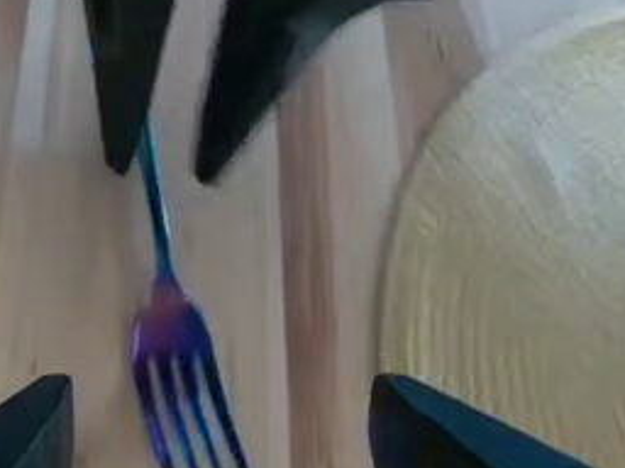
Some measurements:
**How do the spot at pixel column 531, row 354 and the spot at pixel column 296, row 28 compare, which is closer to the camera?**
spot at pixel column 296, row 28

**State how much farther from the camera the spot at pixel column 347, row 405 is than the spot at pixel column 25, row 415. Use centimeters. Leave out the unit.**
15.2

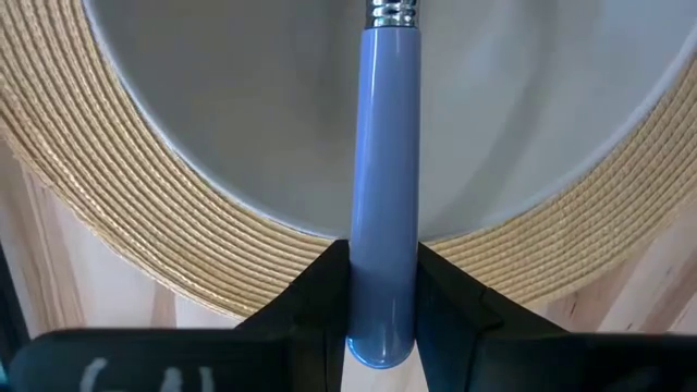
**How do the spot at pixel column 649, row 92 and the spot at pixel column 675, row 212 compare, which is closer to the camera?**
spot at pixel column 649, row 92

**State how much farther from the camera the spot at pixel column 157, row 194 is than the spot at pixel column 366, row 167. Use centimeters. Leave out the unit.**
10.1

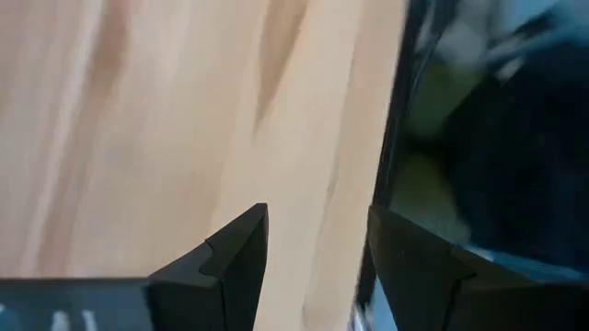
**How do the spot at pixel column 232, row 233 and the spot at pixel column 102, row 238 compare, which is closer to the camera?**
spot at pixel column 232, row 233

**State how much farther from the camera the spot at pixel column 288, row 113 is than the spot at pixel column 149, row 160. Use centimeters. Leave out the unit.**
4.9

